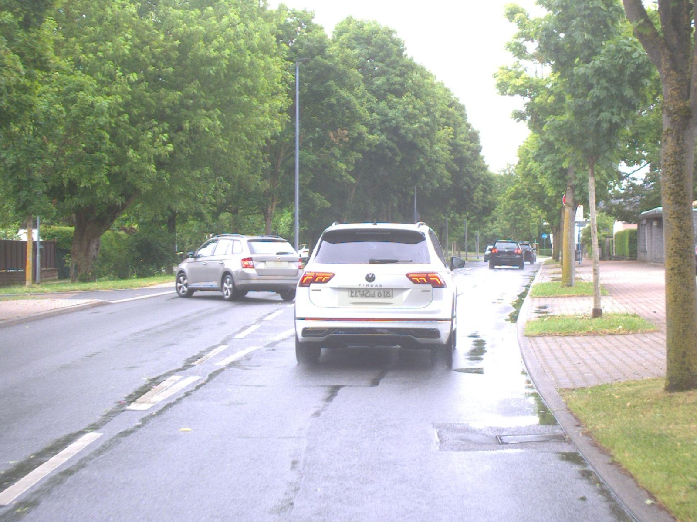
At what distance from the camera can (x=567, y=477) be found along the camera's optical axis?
9.37m

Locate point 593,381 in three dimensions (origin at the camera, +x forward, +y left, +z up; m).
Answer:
(14.75, -2.41, -1.18)

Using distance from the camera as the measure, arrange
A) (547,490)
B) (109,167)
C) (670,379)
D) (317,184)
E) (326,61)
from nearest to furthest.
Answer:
(547,490) < (670,379) < (109,167) < (326,61) < (317,184)

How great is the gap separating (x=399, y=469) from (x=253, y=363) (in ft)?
23.6

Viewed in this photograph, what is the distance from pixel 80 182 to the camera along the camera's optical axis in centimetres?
5435

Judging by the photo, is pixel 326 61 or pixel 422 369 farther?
pixel 326 61

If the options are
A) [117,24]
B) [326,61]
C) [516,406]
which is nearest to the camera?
[516,406]

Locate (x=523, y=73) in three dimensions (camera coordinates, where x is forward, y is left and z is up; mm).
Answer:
(36427, -4257, 4554)

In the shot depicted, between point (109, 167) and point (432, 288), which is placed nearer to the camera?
point (432, 288)

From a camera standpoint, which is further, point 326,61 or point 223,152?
point 326,61

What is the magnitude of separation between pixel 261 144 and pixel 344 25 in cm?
1681

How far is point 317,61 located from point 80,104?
19.7 m

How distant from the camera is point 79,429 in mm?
11167

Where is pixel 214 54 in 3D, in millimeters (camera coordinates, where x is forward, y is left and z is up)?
(50061, 4486, 6892)

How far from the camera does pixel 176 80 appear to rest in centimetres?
5361

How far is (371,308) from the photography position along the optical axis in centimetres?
1601

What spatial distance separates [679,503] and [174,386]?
23.2 ft

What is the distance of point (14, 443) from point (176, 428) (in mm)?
1417

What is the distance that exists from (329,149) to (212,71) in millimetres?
14436

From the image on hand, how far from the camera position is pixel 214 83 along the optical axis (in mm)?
51788

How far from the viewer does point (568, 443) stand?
1079cm

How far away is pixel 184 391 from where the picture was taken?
13868 millimetres

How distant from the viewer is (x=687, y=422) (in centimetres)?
1103
